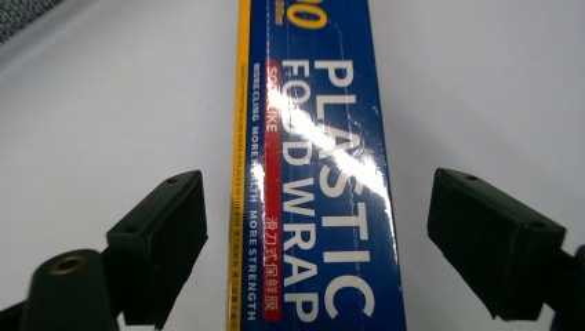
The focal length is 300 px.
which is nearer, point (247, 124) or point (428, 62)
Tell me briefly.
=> Point (247, 124), by the look of it.
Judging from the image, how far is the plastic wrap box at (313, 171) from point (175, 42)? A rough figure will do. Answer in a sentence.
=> That's roughly 6 inches.
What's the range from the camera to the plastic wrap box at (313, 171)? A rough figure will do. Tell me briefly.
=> Around 4 inches.
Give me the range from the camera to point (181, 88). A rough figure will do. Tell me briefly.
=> 7 inches or so.
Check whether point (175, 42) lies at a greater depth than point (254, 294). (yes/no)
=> yes
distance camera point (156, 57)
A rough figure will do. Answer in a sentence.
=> Point (156, 57) sits about 7 inches away.
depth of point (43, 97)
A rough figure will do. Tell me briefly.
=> About 7 inches from the camera.
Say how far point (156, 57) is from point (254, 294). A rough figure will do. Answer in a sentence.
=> My estimate is 6 inches.
